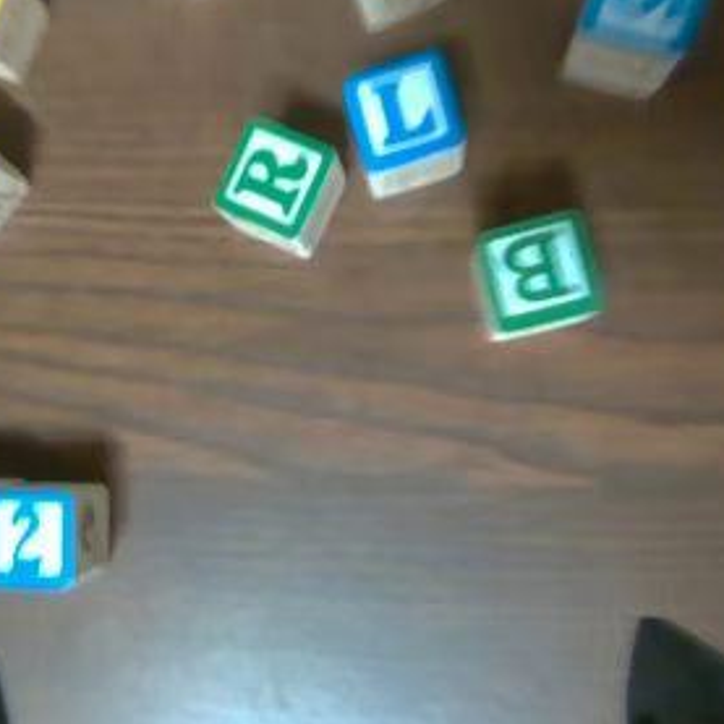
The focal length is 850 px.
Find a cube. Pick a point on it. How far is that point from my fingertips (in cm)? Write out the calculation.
Where the fingertips would meet: pixel (290, 712), depth ≈ 9.5 cm
Cube: pixel (401, 100), depth ≈ 24.9 cm
Forward = object depth - fingertip depth = 24.9 - 9.5 = 15.4 cm
Right of the fingertips ≈ 3.2 cm
Down from the fingertips ≈ -12.3 cm
Total distance = √(forward² + right² + down²) = √(15.4² + 3.2² + (-12.3)²) = 20.0 cm
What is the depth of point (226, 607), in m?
0.287
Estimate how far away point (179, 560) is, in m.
0.290
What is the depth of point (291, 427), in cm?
28.4
